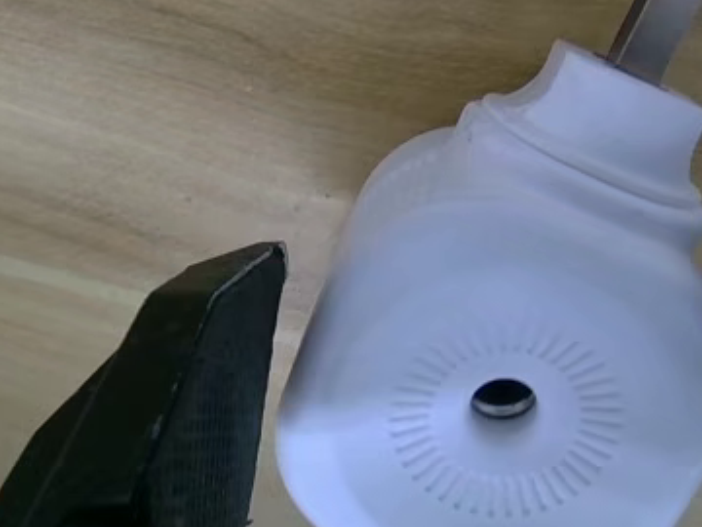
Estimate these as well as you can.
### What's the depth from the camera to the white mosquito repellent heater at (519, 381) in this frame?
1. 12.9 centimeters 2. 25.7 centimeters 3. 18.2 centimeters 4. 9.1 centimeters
4.

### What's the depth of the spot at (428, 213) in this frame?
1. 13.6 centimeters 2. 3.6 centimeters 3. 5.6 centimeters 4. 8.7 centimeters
4.

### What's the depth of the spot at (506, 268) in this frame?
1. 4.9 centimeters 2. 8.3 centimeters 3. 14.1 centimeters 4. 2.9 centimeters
2.

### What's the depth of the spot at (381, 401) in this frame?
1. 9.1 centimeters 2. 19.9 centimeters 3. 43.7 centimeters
1.

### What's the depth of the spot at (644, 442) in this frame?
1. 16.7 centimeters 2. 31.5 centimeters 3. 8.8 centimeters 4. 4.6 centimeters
3.

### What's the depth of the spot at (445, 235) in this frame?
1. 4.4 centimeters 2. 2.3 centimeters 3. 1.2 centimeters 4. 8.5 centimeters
4.

